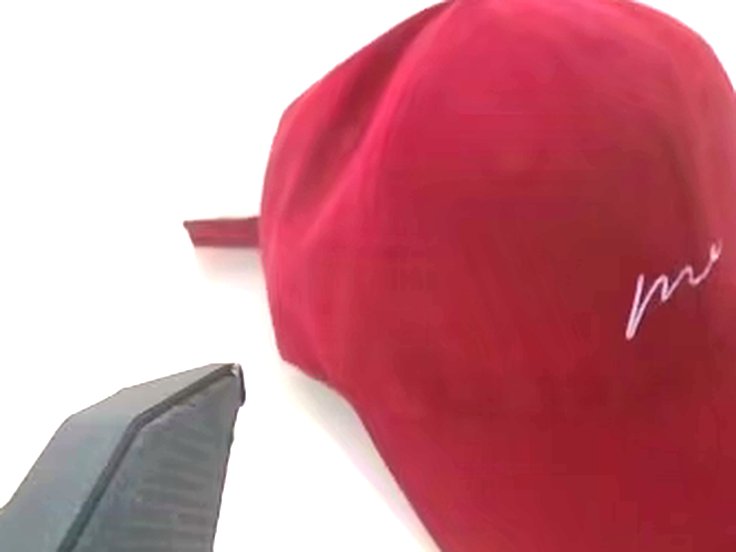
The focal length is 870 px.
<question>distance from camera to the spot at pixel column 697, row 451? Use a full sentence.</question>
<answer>The depth of the spot at pixel column 697, row 451 is 227 mm.</answer>
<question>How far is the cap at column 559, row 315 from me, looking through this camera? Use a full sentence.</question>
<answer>The distance from the camera to the cap at column 559, row 315 comes out to 216 mm.</answer>
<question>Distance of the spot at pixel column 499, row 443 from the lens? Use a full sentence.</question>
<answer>Measured from the camera, the spot at pixel column 499, row 443 is 231 mm away.</answer>
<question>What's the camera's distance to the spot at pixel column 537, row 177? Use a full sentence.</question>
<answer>Seen from the camera, the spot at pixel column 537, row 177 lies at a depth of 208 mm.</answer>
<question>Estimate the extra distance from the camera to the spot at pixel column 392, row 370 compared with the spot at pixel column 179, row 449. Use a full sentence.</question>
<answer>The offset in depth of the spot at pixel column 392, row 370 relative to the spot at pixel column 179, row 449 is 150 mm.</answer>
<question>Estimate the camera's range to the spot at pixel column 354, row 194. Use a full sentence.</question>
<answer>The estimated depth of the spot at pixel column 354, row 194 from the camera is 229 mm.</answer>
